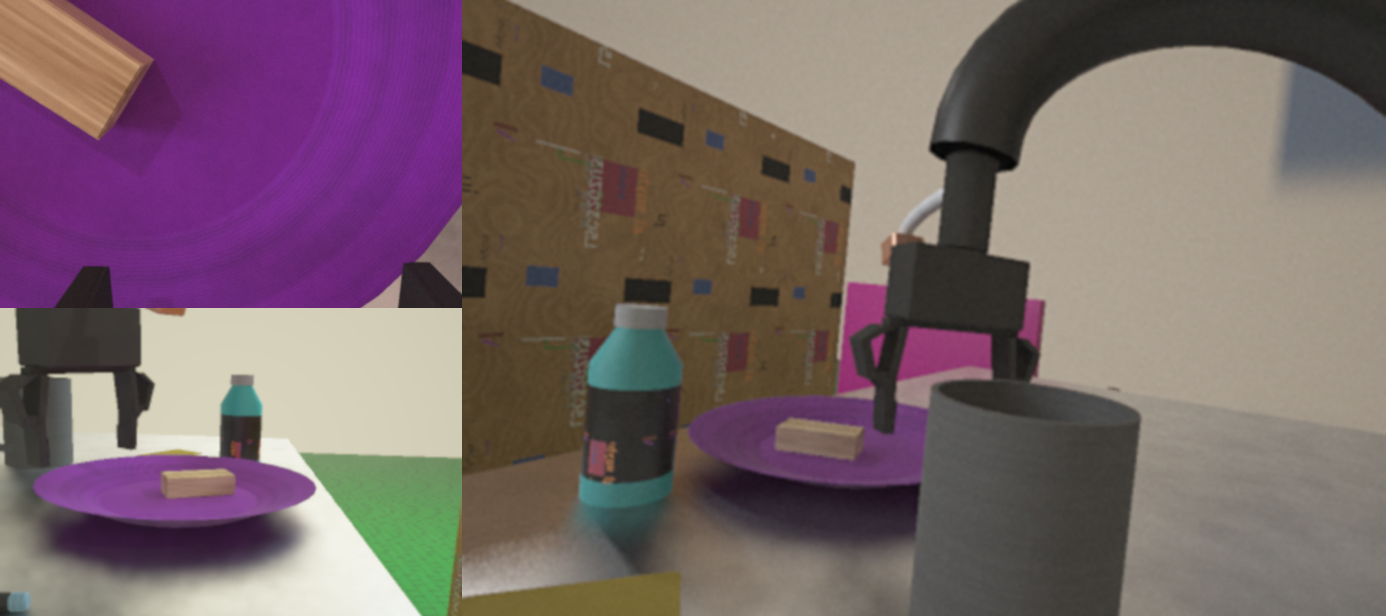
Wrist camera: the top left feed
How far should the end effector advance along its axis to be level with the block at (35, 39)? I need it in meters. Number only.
0.017
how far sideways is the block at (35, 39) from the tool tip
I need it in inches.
left 2.8
